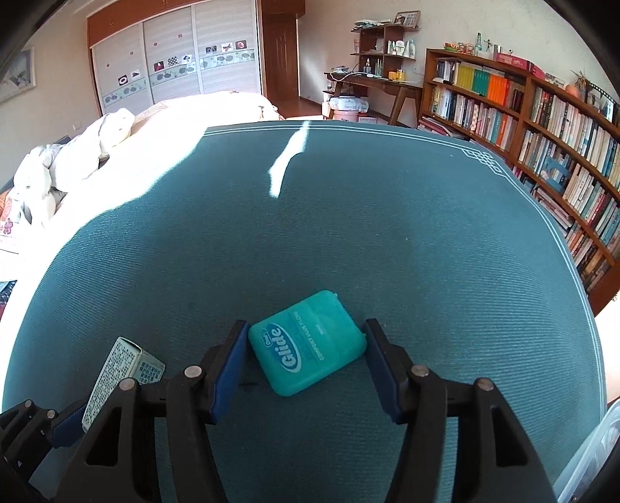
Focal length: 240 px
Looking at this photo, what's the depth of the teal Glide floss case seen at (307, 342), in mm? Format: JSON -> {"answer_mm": 104}
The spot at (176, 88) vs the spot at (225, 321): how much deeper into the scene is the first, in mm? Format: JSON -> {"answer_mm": 1945}
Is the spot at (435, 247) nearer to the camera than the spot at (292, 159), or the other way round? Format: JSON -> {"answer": "spot at (435, 247)"}
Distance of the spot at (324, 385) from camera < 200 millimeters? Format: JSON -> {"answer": true}
